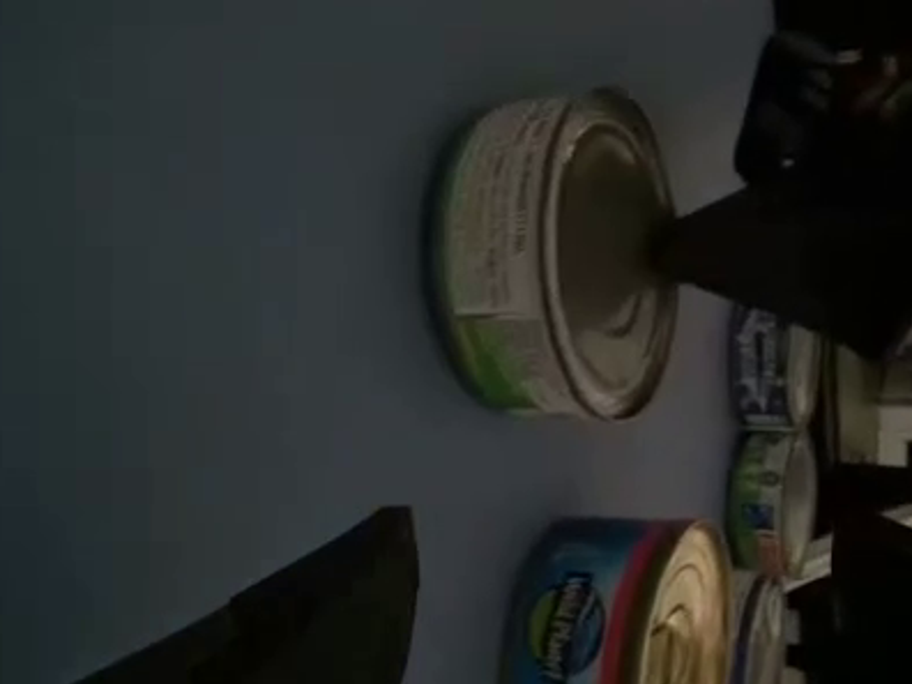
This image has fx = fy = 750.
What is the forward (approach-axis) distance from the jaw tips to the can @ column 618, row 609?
~7.1 cm

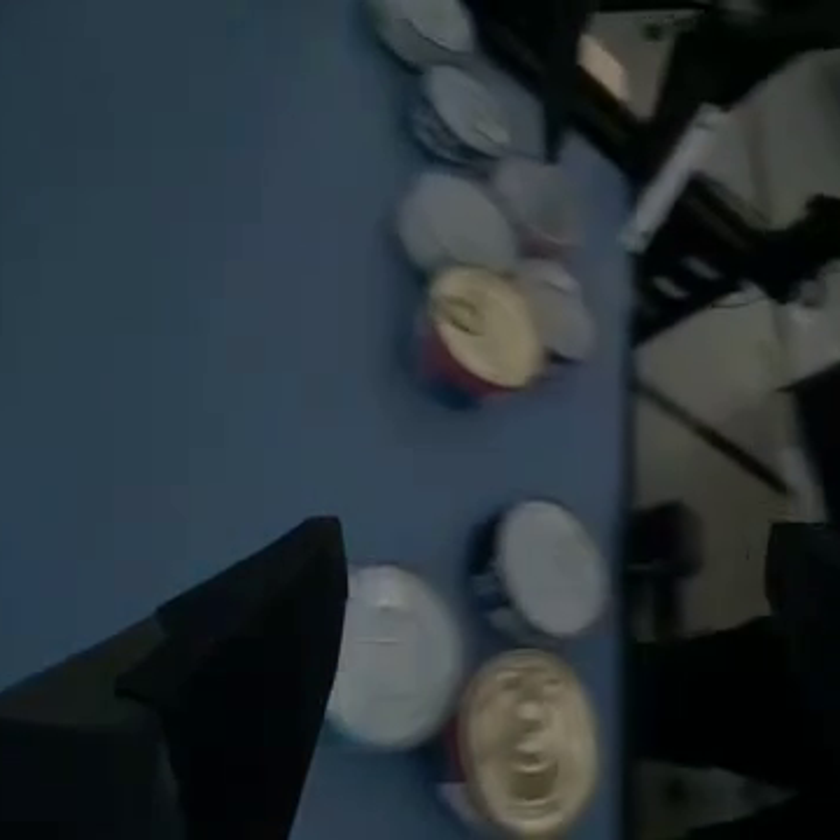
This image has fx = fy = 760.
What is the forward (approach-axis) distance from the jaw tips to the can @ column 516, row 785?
~17.6 cm

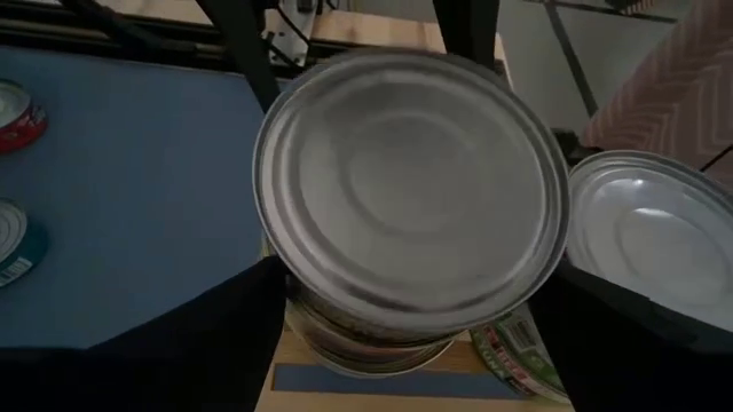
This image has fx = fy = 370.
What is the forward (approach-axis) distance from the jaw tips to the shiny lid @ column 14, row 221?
~21.8 cm

